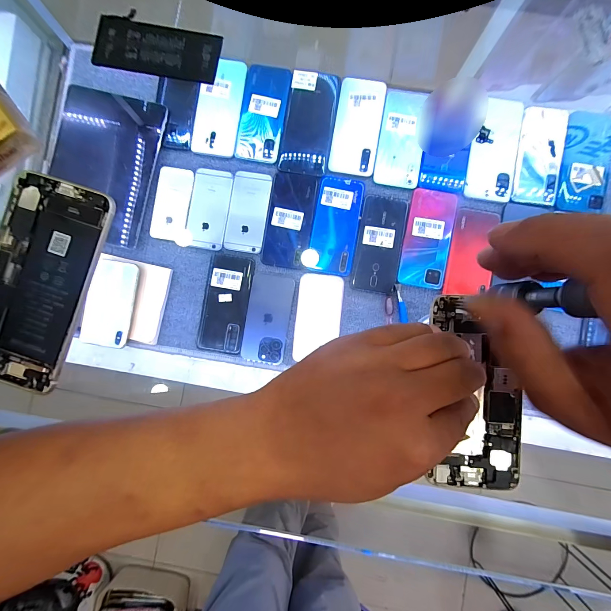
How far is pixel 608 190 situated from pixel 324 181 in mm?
458

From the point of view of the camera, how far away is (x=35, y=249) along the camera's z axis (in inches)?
8.75

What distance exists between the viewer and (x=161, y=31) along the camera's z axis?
0.23m

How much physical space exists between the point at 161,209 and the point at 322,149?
29.1 centimetres

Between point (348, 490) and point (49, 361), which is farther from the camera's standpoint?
point (49, 361)

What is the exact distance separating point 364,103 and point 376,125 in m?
0.04

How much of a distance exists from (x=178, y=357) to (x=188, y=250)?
0.18m

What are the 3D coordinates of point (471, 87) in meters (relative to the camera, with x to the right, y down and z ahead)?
(0.771, -1.010, 1.426)

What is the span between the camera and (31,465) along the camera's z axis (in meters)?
0.15

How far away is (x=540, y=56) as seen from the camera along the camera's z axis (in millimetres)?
1283

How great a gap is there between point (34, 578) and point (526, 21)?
1.91 meters

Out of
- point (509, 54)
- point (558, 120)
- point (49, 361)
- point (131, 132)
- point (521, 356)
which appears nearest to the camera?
point (521, 356)

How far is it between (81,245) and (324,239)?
343mm

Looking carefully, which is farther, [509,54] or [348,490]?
[509,54]

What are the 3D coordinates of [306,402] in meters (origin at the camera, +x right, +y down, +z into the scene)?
(0.000, 0.054, 0.160)

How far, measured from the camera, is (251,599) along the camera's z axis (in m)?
0.51

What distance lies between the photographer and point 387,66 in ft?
1.67

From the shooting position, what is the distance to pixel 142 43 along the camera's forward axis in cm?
23.2

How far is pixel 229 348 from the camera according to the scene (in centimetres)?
48.4

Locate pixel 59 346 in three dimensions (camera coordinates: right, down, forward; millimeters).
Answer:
(-186, 32, 219)

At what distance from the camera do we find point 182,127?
516mm

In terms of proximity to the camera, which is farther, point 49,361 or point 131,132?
point 131,132

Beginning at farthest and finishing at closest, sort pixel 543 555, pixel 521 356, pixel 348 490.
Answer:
pixel 543 555, pixel 348 490, pixel 521 356
